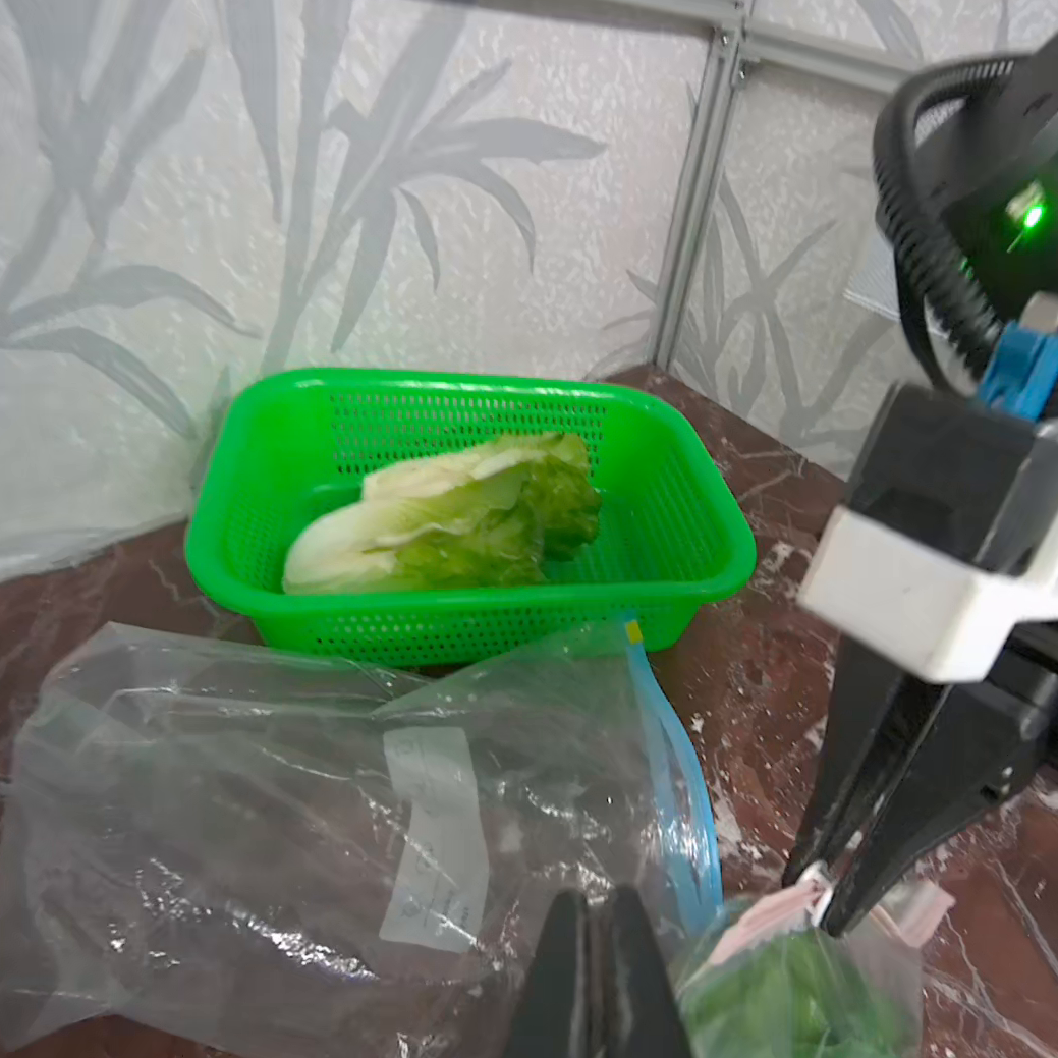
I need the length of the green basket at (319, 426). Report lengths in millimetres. Approx. 376 millimeters
